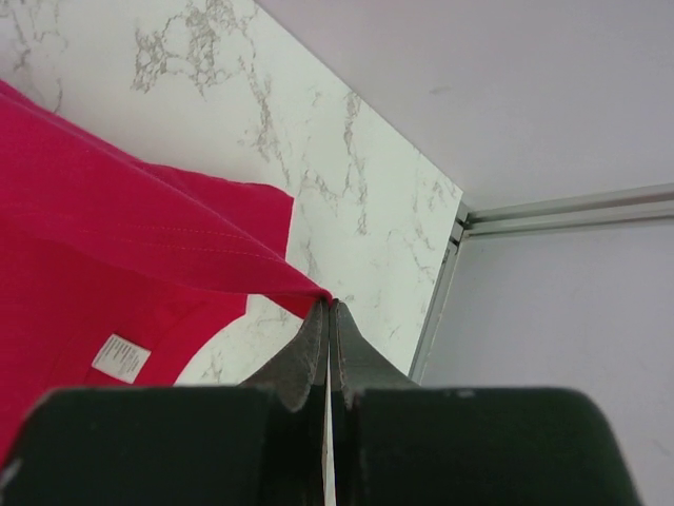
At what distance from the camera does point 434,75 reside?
378 mm

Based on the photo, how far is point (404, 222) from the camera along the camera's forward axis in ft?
1.543

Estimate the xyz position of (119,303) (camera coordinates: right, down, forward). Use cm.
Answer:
(-15.3, 3.5, 29.0)

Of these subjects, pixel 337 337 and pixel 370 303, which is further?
pixel 370 303

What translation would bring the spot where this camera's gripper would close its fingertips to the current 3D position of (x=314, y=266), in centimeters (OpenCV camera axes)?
(-1.8, -0.9, 24.7)

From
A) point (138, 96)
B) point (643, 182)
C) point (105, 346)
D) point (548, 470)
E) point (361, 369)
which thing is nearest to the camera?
point (548, 470)

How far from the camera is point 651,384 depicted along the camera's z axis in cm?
35.2

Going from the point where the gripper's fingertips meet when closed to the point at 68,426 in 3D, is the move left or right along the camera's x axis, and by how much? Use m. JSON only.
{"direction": "left", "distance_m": 0.019}

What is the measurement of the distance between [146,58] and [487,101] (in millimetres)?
295

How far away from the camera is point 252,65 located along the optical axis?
1.200 ft

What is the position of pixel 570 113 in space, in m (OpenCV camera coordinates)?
(0.208, -0.124, 0.360)

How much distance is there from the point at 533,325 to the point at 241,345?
1.047ft

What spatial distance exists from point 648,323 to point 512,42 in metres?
0.278

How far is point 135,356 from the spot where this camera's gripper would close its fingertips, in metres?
0.213

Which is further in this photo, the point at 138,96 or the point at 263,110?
the point at 263,110

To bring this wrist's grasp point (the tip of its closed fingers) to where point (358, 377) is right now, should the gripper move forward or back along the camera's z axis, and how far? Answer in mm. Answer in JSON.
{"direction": "back", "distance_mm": 68}

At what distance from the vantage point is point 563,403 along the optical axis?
0.110ft

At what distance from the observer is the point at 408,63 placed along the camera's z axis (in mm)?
375

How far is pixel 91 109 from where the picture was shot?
0.290m

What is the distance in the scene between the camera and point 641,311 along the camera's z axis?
0.382 meters

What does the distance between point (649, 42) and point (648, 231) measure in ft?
0.653

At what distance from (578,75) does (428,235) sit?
0.728ft

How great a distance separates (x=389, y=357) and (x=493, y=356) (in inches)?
5.06

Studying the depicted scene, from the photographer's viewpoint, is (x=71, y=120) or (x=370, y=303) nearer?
(x=71, y=120)

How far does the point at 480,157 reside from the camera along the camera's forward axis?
0.460m

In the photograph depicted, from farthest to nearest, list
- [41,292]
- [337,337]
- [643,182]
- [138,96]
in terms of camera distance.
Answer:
[643,182] > [138,96] > [41,292] > [337,337]

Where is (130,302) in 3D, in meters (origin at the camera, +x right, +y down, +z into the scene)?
(-0.147, 0.034, 0.294)
